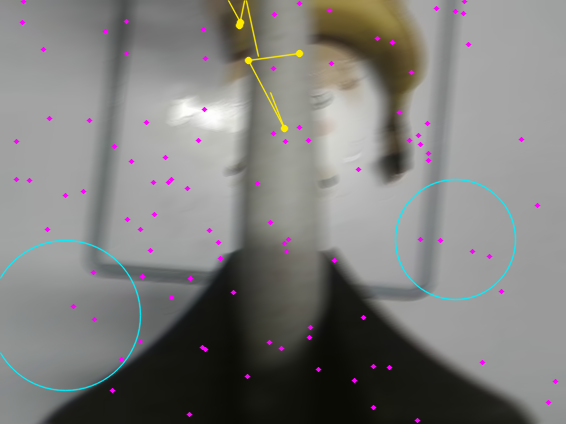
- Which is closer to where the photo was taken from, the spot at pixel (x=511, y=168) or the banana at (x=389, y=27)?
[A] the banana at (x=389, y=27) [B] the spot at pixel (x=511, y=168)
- A
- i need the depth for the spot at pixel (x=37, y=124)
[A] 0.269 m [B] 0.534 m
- A
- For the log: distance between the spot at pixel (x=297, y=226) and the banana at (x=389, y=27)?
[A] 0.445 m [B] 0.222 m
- B
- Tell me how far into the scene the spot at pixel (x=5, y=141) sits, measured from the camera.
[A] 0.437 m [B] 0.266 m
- B
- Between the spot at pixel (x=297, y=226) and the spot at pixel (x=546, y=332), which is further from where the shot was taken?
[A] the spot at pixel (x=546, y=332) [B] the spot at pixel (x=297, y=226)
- A
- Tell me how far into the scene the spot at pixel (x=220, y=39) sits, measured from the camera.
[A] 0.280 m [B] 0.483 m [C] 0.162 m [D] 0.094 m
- A
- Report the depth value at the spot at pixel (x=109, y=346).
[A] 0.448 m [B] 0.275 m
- B
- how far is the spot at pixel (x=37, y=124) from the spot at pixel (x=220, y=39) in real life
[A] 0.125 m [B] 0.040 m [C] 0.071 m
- A
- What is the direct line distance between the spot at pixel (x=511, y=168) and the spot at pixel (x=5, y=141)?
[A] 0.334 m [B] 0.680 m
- A
